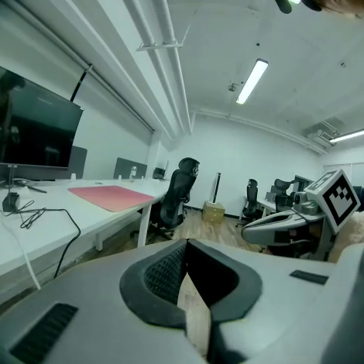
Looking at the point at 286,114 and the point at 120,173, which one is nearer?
the point at 120,173

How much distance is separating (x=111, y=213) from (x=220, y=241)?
1.92 metres

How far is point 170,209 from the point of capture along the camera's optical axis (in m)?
1.33

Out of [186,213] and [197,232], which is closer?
[197,232]

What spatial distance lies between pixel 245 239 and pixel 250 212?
2.63 meters

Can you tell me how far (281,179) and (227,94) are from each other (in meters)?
2.97

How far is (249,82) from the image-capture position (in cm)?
152.2

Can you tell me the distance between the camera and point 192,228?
216.9cm

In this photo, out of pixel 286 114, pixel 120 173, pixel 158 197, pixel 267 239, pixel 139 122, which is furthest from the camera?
pixel 286 114

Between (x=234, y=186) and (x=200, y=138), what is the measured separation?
173.8 centimetres

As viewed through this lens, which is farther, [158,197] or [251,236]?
[158,197]

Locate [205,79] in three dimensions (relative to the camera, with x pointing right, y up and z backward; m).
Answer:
(0.511, 2.291, -2.099)

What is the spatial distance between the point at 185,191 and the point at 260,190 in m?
2.81

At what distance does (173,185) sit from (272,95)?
311.7cm

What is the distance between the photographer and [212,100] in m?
2.79

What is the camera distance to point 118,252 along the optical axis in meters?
1.09

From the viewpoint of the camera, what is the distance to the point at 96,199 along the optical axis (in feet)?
1.71

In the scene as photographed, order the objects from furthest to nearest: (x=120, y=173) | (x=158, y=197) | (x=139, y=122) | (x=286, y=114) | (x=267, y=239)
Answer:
(x=286, y=114)
(x=139, y=122)
(x=120, y=173)
(x=158, y=197)
(x=267, y=239)

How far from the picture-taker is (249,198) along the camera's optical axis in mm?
2354

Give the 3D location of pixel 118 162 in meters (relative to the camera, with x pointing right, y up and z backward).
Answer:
(-0.703, 0.217, -1.192)

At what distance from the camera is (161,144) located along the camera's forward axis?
2.58 metres

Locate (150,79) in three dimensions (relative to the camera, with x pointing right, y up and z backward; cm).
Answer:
(-42.4, 134.3, -123.1)

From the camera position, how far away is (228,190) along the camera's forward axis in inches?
125.24
